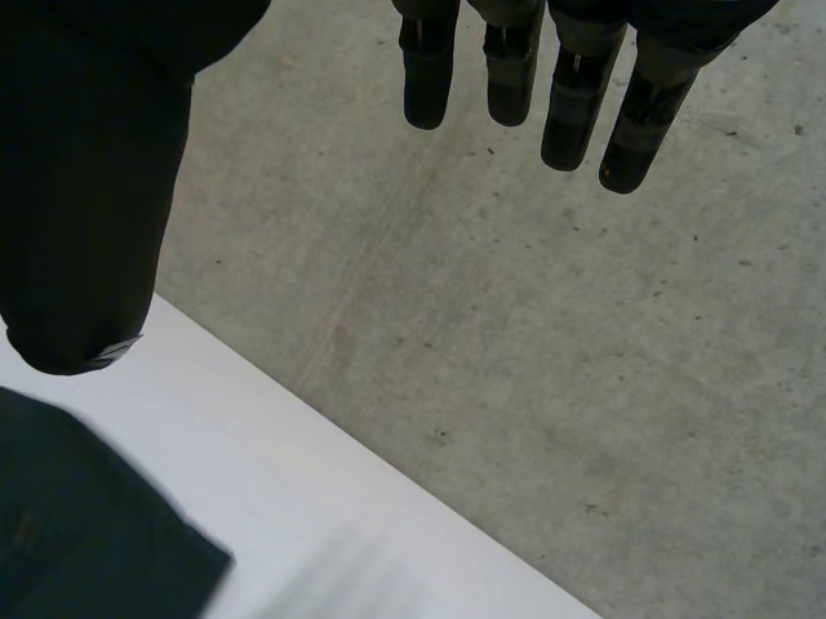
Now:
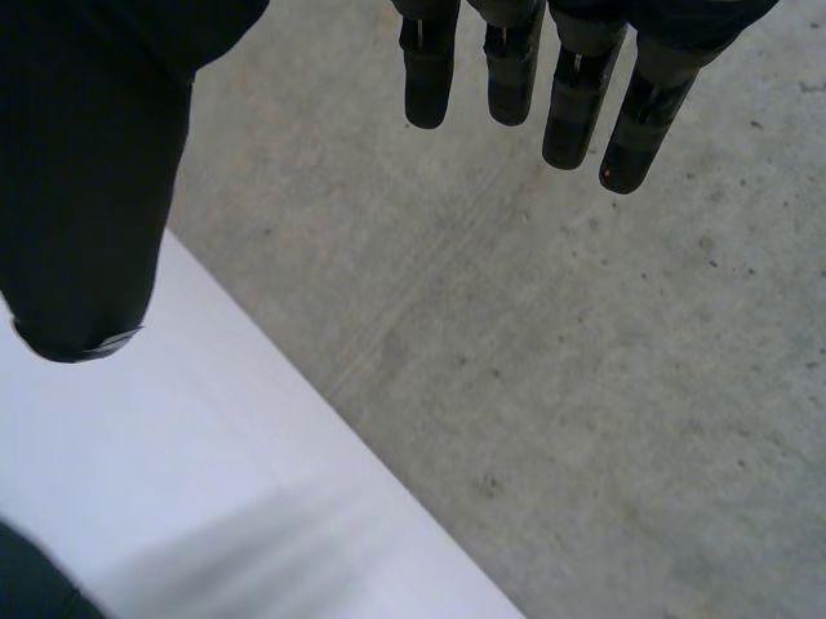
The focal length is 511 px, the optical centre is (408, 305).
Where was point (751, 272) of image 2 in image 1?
[604, 231]
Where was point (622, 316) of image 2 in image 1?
[517, 281]
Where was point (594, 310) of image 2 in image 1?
[494, 280]
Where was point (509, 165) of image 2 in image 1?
[409, 175]
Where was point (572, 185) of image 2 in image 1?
[461, 183]
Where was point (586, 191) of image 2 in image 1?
[473, 187]
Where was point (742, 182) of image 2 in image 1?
[587, 162]
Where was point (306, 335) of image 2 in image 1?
[268, 344]
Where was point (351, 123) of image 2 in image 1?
[273, 157]
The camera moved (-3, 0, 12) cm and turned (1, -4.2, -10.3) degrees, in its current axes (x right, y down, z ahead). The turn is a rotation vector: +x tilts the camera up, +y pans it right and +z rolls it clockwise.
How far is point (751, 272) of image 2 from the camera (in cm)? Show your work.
Match in image 1: (604, 231)
Lens distortion: small
Without the rotation = (604, 231) rotated by (-1, 4.2, 10.3) degrees = (657, 279)
Shift in x = 657 - 751 = -94 px
Pixels from centre = 657 - 408 = 249 px
Depth = (focal length × move right - pixels from centre × move ahead) / shift = (511 × (-3) - 249 × 12) / (-94) = (-1533 - 2988) / (-94) = -4521 / (-94) = 48.1 cm
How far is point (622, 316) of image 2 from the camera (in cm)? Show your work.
Match in image 1: (517, 281)
Lens distortion: small
Without the rotation = (517, 281) rotated by (-1, 4.2, 10.3) degrees = (558, 313)
Shift in x = 558 - 622 = -64 px
Pixels from centre = 558 - 408 = 150 px
Depth = (focal length × move right - pixels from centre × move ahead) / shift = (511 × (-3) - 150 × 12) / (-64) = (-1533 - 1800) / (-64) = -3333 / (-64) = 52.1 cm
